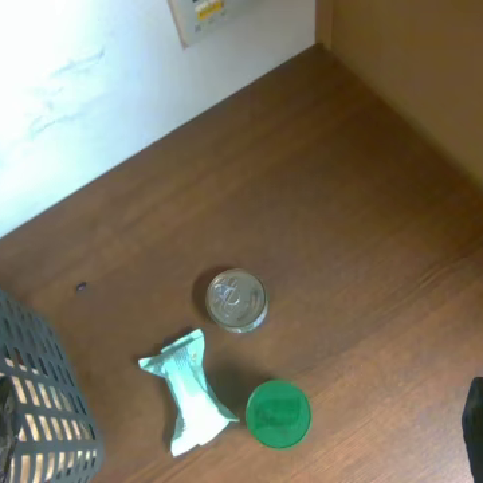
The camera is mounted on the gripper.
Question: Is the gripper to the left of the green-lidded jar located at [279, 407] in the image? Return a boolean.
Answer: true

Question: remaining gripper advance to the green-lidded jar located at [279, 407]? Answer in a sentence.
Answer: Depth-wise, along the approach, the green-lidded jar located at [279, 407] lies in front of the fingers by 26 cm.

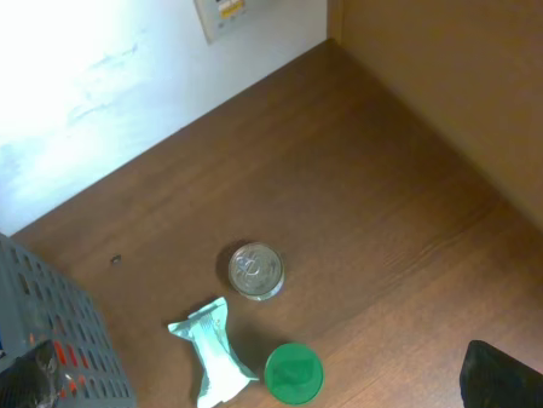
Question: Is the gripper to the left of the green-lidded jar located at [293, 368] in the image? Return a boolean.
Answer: true

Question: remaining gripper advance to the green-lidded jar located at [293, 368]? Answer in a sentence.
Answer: Depth-wise, along the approach, the green-lidded jar located at [293, 368] lies in front of the fingers by 25 cm.

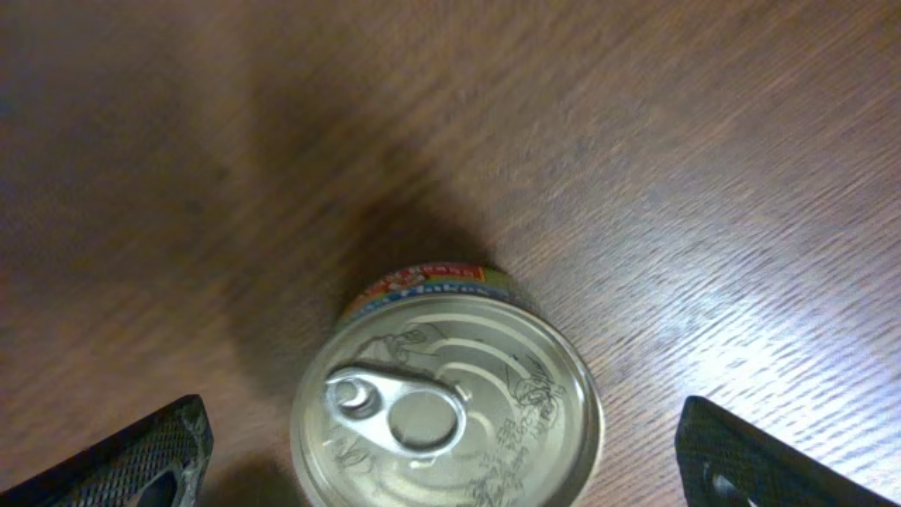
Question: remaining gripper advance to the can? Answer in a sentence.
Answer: Depth-wise, along the approach, the can lies in front of the fingers by 1 cm.

